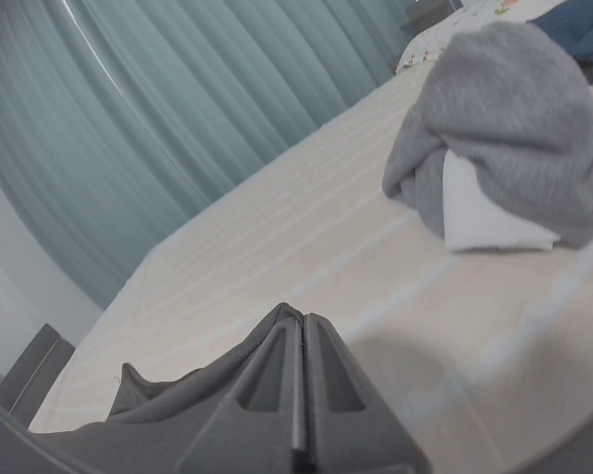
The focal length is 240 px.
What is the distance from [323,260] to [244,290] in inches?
4.70

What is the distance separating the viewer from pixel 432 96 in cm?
16.4

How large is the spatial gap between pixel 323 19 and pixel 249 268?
1.28 meters

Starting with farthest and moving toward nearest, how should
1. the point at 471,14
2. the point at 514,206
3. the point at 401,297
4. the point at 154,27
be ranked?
the point at 154,27
the point at 471,14
the point at 401,297
the point at 514,206

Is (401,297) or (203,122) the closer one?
(401,297)

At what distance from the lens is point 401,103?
0.50m

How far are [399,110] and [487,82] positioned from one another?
403mm

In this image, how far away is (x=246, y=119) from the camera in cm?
115.7

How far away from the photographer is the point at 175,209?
139.8 cm

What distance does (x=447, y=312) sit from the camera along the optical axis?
14.1 centimetres

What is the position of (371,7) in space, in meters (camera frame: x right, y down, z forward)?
(0.422, -1.225, 0.907)

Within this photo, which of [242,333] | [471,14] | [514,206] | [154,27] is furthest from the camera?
[154,27]

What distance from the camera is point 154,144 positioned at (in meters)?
1.19

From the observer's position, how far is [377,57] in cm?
104.8

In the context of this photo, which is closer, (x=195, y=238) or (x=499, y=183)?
(x=499, y=183)

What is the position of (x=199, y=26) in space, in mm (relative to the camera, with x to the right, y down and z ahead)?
(-511, -1052, 885)

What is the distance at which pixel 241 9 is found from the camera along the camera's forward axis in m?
0.86

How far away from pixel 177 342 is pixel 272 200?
34.6 cm

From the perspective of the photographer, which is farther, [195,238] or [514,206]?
[195,238]

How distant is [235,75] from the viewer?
3.399 ft

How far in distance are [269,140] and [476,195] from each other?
47.80 inches

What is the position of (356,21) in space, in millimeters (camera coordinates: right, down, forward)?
(324, -1122, 934)
